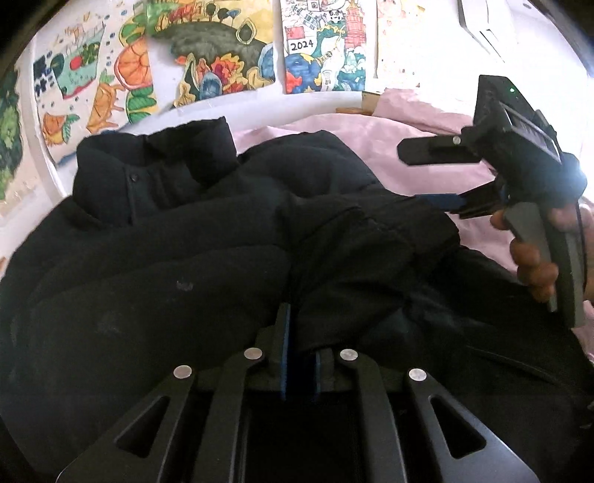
Which sits closer to the camera, the black puffer jacket at pixel (193, 237) or the pink bedsheet at pixel (385, 145), in this frame? The black puffer jacket is the nearer one.
The spot at (337, 388) vs the spot at (148, 288), which is nearer the lens? It's the spot at (337, 388).
Please compute the straight-line distance between the spot at (154, 170) and the black puffer jacket at pixel (193, 237). Close to 153 mm.
Let me know the depth of the spot at (242, 225). About 168 mm.
What's the as-the-crow-flies distance from the pink bedsheet at pixel (385, 145) to the spot at (148, 288)? ~338 mm
Figure out the depth difference between the spot at (154, 170) and the closer spot at (462, 209) 47 mm, approximately.
